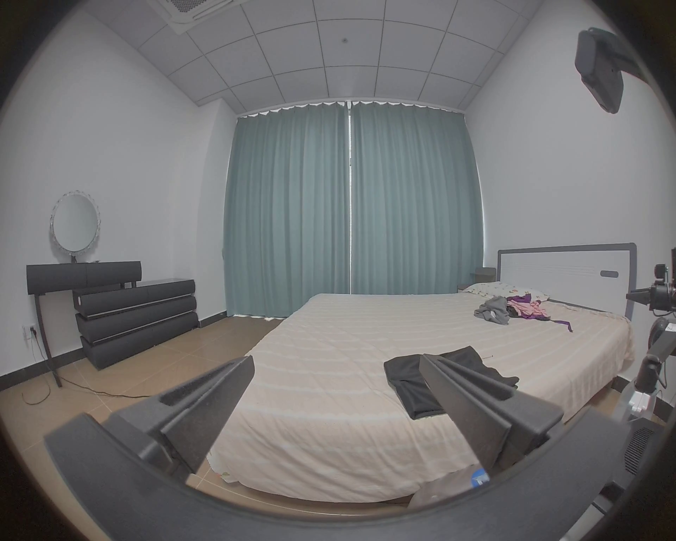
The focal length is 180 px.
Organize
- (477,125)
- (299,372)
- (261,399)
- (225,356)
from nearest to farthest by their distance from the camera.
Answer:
1. (261,399)
2. (299,372)
3. (225,356)
4. (477,125)

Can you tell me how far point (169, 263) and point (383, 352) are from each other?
234.9 centimetres

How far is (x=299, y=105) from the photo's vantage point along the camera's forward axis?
1967mm

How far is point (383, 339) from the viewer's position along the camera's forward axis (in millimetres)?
691

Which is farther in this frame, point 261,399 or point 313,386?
point 313,386

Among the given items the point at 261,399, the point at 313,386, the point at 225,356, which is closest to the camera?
the point at 261,399

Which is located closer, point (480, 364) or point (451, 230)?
point (480, 364)

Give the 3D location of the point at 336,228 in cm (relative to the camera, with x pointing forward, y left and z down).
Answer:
(200.1, 1.6, -47.7)

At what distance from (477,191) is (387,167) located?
122.6 centimetres

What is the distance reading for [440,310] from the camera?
3.526ft

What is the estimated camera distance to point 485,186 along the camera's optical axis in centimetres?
174.7

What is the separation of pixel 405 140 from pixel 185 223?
9.164 ft

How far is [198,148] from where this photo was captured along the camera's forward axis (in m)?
1.609

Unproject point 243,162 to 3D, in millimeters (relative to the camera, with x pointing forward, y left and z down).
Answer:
(2049, 1256, -1444)

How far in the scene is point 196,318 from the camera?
5.444ft

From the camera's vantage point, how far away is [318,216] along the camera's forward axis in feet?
6.578

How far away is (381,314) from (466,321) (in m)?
0.478

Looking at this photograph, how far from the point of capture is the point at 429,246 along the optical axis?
6.387 feet

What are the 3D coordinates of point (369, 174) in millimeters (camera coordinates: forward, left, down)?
(1948, -374, -1115)

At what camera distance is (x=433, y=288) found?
1.974 metres

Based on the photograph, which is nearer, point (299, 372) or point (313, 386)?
point (313, 386)

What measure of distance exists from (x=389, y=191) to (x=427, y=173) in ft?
1.814

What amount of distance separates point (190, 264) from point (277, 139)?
6.162 feet
